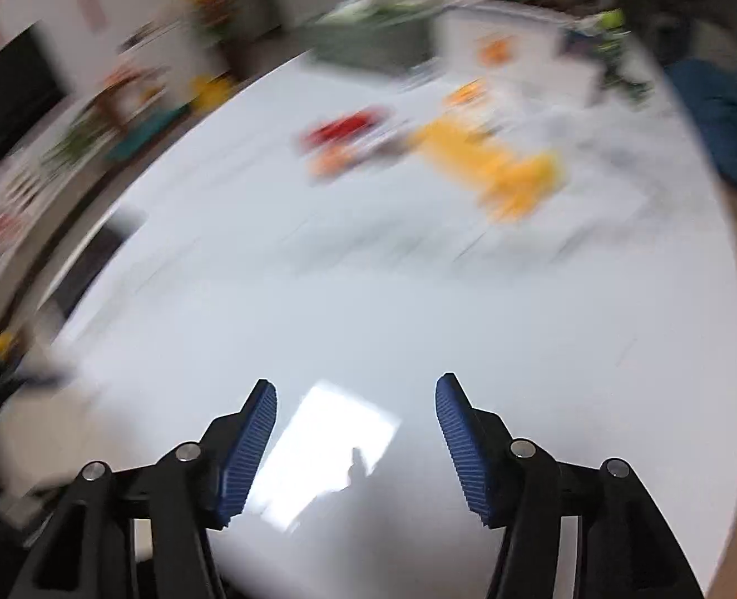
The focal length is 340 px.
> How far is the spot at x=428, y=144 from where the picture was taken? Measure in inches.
Estimated at 12.4 in.
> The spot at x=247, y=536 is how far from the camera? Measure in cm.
Roughly 16.2 cm.
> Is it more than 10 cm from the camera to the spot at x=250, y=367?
Yes.
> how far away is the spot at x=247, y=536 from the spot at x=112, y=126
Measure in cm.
Close to 197.7 cm.
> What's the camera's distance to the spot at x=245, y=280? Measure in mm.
Maybe 264 mm.
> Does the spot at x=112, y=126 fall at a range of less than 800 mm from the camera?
No.
